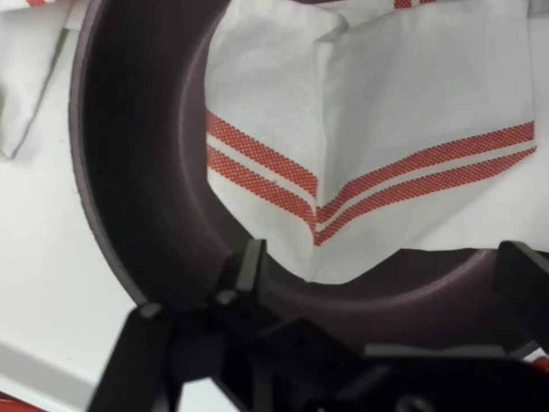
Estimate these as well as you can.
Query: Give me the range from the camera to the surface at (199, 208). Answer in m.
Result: 0.277 meters
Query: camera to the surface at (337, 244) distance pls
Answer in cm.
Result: 26.3 centimeters
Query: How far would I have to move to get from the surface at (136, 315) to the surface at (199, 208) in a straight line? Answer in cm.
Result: 17.1 centimeters
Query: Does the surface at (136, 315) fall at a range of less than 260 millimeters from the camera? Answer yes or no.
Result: yes
